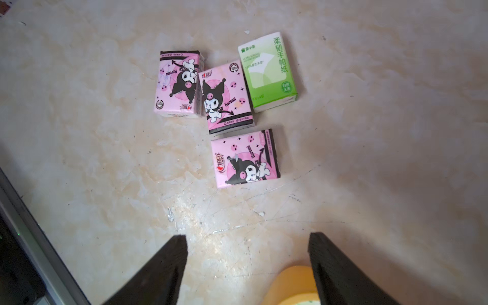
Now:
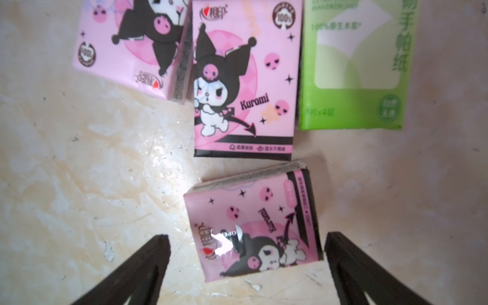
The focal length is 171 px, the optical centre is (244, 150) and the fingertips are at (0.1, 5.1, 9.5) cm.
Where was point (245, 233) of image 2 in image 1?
[239, 158]
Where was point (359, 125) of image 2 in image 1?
[277, 97]
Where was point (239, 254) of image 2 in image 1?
[235, 170]
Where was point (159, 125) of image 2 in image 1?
[190, 132]
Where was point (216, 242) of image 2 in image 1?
[224, 163]
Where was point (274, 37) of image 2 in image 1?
[232, 76]
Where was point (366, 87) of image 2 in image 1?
[273, 82]
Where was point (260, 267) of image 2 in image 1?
[246, 178]
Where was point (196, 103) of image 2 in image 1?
[206, 110]
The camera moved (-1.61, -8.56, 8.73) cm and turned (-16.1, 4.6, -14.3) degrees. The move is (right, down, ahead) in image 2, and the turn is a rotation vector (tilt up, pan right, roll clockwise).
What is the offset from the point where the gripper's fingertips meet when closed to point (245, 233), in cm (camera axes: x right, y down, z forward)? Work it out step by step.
In image 1: (239, 158)
Lens distortion: small
Corrected for the turn = (239, 158) rotated by (16.1, -4.6, 14.3) degrees = (229, 106)
Disparity in y = 106 − 233 = -127 px
Pixels from centre = 106 − 150 = -44 px
Depth = (focal length × move down − pixels from centre × move ahead) / disparity = (171 × (-8.56) − (-44) × 8.73) / (-127) = (-1463.76 − (-384.12)) / (-127) = -1079.64 / (-127) = 8.5 cm
Right of the camera ≈ 0.0 cm
Down from the camera ≈ 3.8 cm
From the fingertips = (right, down, depth) − fingertips = (0.0, 3.8, 8.5) − (0.1, 5.1, 9.5) = (-0.1, -1.3, -1.0) cm
Between the fingers? maybe
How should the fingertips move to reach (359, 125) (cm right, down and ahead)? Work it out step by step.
In image 1: (277, 97)
Lens distortion: small
Corrected for the turn = (277, 97) rotated by (16.1, -4.6, 14.3) degrees = (286, 50)
Disparity in y = 50 − 125 = -75 px
Pixels from centre = 50 − 150 = -100 px
Depth = (focal length × move down − pixels from centre × move ahead) / disparity = (171 × (-8.56) − (-100) × 8.73) / (-75) = (-1463.76 − (-873)) / (-75) = -590.76 / (-75) = 7.9 cm
Right of the camera = (x − centre x) × depth / focal length = (359 − 244) × 7.9 / 171 = 5.3 cm
Down from the camera = (y − centre y) × depth / focal length = (125 − 150) × 7.9 / 171 = -1.2 cm
From the fingertips = (right, down, depth) − fingertips = (5.3, -1.2, 7.9) − (0.1, 5.1, 9.5) = (5.2, -6.3, -1.6) cm
Between the fingers? no
